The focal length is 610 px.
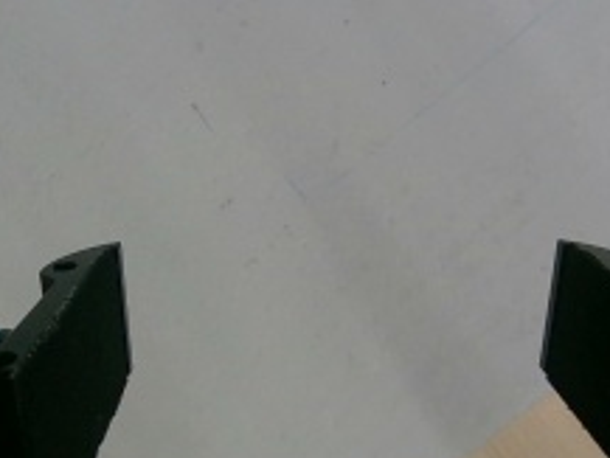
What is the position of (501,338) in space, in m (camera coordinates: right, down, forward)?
(0.081, 0.045, 0.256)

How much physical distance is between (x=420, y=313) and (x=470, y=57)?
111 mm

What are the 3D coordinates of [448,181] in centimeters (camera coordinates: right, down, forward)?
(6.0, -2.0, 26.2)

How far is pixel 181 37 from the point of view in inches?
10.66

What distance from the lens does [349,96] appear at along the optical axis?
266mm

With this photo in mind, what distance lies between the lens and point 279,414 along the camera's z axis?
10.02 inches

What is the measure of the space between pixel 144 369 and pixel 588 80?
0.225m

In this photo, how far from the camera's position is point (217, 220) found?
10.35 inches

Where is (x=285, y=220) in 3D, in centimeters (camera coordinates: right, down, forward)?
(-0.9, -0.3, 26.2)

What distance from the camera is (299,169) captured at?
0.866 ft

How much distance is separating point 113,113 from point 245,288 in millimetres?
97

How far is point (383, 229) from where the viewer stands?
0.261 m

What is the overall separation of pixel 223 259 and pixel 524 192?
0.425 ft

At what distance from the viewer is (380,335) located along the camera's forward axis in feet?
0.842

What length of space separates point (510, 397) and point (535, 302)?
0.041m

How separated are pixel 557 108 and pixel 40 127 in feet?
0.738

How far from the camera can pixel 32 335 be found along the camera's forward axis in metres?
0.070

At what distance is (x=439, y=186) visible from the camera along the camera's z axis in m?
0.262
